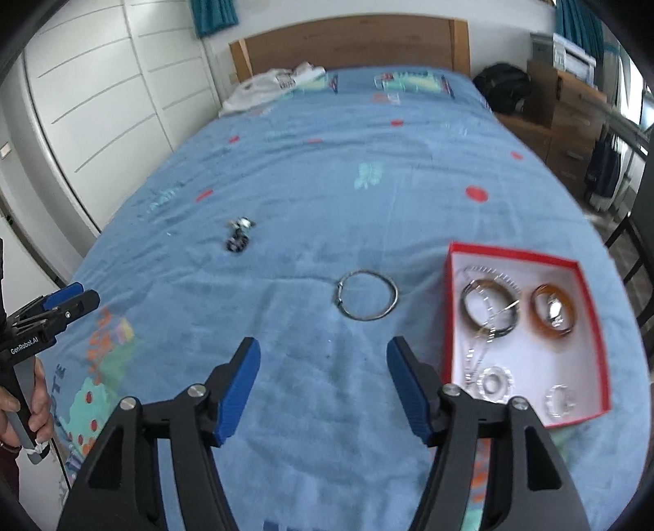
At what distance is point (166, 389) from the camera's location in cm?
24.2

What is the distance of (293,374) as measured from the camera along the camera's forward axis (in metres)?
0.230

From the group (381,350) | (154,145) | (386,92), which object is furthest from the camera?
(154,145)

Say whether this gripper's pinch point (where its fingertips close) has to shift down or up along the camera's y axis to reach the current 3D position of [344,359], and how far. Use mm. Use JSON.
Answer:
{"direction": "down", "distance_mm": 44}

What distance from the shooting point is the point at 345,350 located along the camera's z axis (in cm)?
23.6

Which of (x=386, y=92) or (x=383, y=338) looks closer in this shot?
(x=383, y=338)

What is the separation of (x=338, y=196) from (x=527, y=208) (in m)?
0.342

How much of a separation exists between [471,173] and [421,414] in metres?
0.495

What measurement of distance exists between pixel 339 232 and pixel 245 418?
0.856 ft

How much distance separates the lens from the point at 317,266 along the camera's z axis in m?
0.312

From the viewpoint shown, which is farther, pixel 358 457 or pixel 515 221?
pixel 515 221

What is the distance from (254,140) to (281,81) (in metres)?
0.690

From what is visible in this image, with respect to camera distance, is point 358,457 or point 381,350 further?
point 381,350

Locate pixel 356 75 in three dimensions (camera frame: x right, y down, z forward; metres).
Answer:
(0.171, -1.021, 0.976)

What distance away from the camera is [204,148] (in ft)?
2.494

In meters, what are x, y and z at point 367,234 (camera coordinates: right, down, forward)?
(0.060, -0.055, 0.335)

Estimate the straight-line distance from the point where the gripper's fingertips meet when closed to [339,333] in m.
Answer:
0.122

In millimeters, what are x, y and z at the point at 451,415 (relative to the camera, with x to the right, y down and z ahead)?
(39, 43, 60)

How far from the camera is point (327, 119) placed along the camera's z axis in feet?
2.309

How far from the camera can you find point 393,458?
0.541 ft

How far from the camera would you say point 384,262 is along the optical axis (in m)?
0.301

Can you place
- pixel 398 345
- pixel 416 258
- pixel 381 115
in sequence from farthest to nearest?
1. pixel 381 115
2. pixel 416 258
3. pixel 398 345

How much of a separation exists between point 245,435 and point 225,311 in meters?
0.154

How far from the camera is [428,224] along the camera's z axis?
0.332 meters

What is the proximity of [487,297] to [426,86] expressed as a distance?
1.123m

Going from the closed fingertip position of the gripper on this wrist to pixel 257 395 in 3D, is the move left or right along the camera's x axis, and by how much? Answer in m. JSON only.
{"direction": "left", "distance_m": 0.066}

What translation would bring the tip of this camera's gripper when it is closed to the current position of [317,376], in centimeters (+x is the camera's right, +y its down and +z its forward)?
(-0.7, 5.9, 9.5)
